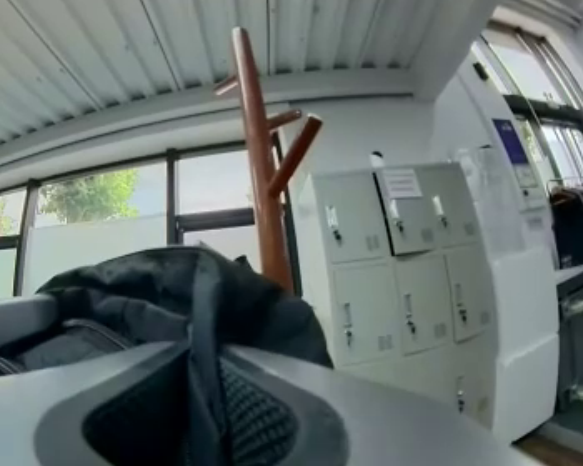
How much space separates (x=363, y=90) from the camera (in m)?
1.99

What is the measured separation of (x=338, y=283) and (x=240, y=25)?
1677 millimetres

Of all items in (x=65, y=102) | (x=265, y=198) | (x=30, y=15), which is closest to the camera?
(x=265, y=198)

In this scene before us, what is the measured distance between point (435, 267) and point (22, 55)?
2.87 meters

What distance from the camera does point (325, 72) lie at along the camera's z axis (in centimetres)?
194.8

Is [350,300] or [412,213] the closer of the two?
[350,300]

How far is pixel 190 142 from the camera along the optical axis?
6.511 feet

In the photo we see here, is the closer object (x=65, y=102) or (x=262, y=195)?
(x=262, y=195)

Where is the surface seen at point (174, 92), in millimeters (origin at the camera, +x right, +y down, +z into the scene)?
(-891, -1168, 1706)

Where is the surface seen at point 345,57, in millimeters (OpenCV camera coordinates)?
(527, -1402, 1872)

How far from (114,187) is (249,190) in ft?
4.17

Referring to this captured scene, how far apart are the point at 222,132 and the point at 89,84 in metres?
1.19

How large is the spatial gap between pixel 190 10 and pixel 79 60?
89.1 centimetres

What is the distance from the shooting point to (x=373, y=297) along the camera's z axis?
1.19m

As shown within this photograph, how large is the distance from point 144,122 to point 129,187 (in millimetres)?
623

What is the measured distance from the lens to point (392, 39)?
69.11 inches

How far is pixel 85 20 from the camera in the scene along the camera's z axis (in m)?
0.87

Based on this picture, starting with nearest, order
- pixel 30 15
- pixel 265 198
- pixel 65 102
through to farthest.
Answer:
pixel 265 198 → pixel 30 15 → pixel 65 102

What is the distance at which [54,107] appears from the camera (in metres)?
1.34

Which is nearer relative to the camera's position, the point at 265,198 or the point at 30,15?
the point at 265,198

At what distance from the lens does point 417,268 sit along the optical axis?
1.24 metres

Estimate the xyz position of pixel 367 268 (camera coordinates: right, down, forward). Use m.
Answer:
(0.352, 0.164, 1.209)

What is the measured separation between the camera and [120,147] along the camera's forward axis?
1.74 metres
